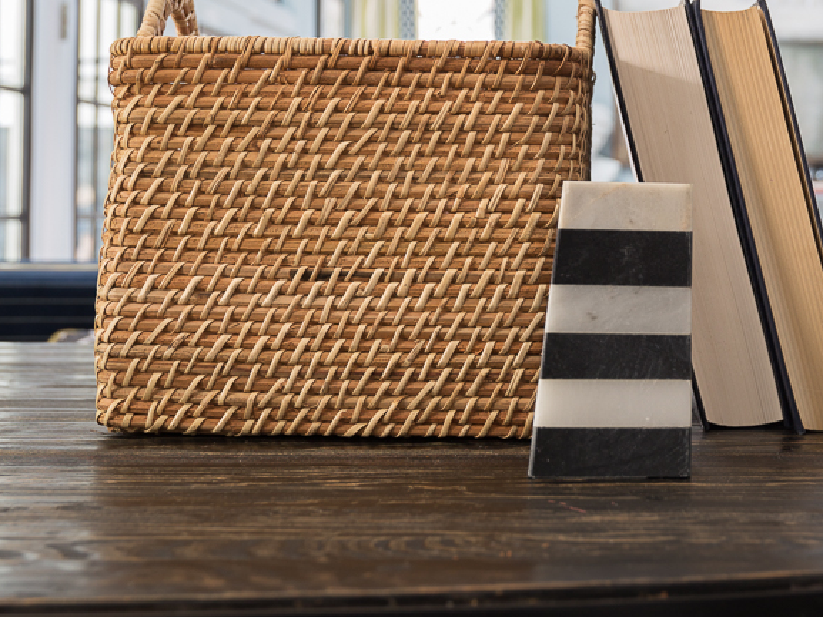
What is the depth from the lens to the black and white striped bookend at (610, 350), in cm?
63.1
